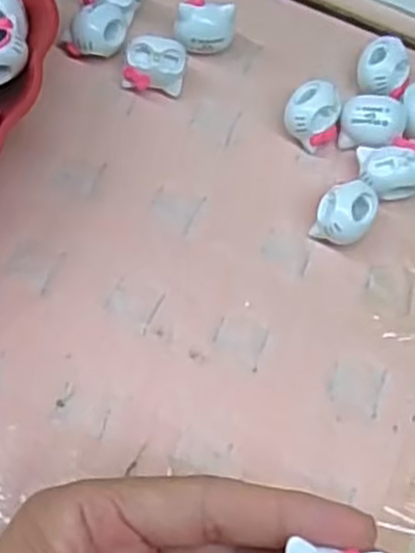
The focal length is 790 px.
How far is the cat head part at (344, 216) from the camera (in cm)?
30.5
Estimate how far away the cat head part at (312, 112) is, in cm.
32.5
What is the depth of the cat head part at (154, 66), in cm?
33.0
